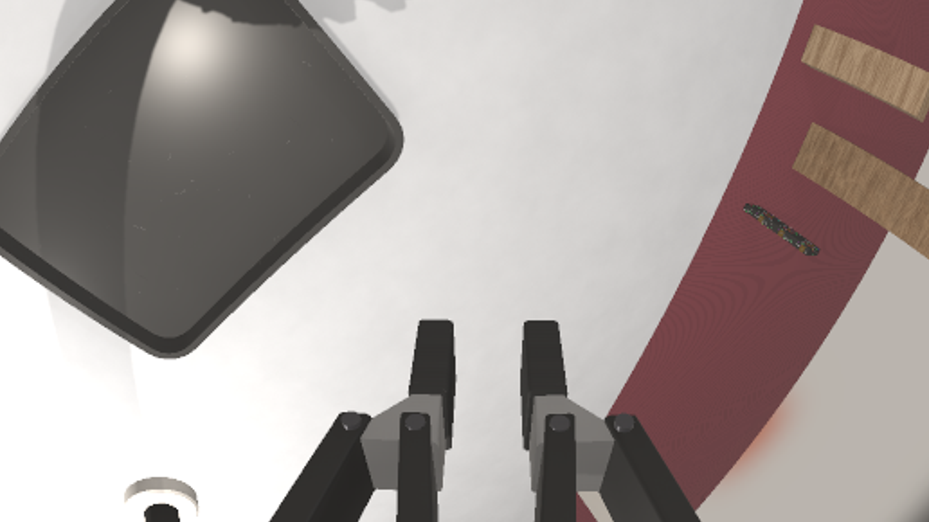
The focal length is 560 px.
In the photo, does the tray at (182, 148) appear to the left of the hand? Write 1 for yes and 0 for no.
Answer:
1
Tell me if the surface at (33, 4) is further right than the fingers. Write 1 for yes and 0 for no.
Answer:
0
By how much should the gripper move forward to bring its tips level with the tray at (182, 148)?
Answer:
21.3cm
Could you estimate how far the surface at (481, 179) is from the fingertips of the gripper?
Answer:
34.1cm
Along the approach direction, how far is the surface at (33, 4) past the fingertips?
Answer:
17.7cm
